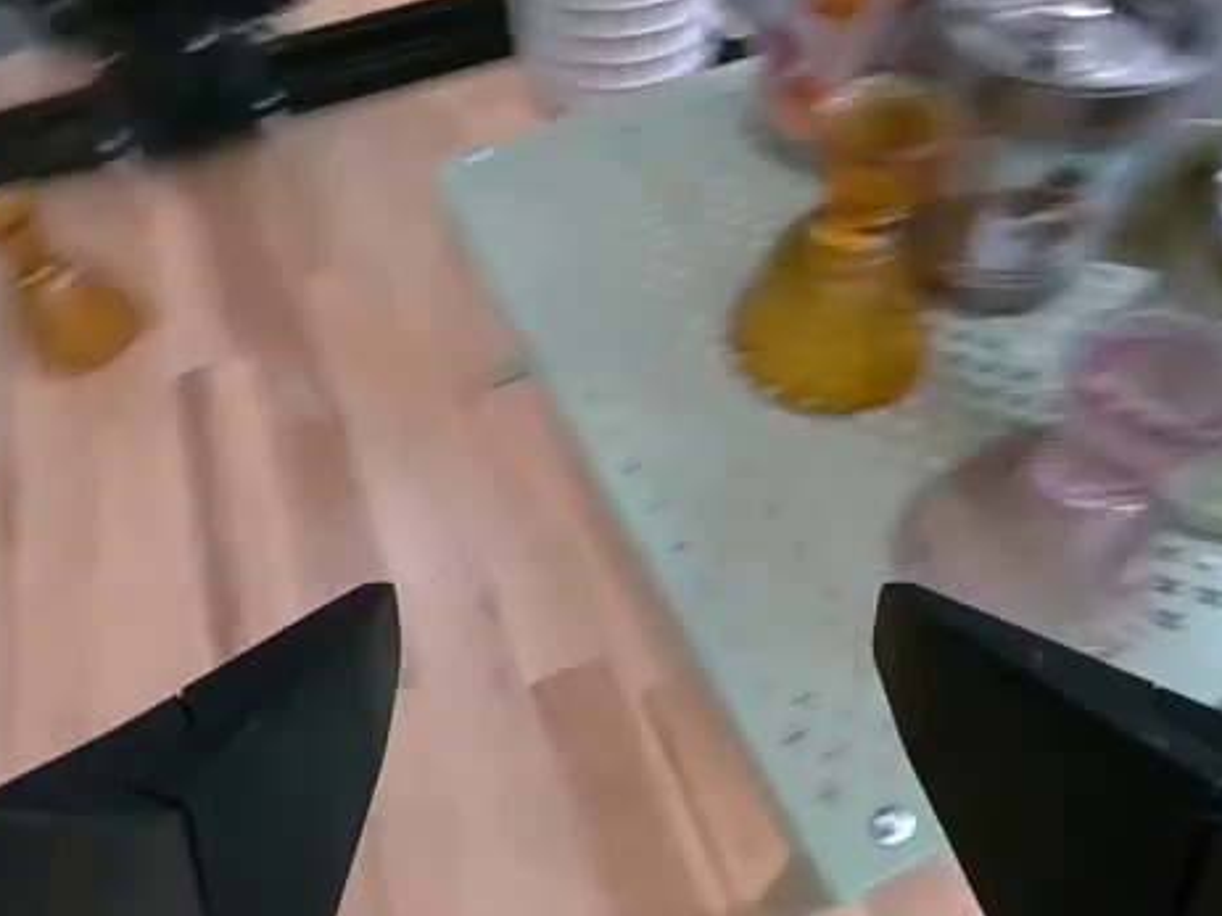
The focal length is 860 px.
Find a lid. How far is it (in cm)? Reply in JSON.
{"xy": [1075, 40], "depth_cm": 25.4}
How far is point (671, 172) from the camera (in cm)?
36.9
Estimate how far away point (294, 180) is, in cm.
60.1
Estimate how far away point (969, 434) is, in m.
0.28
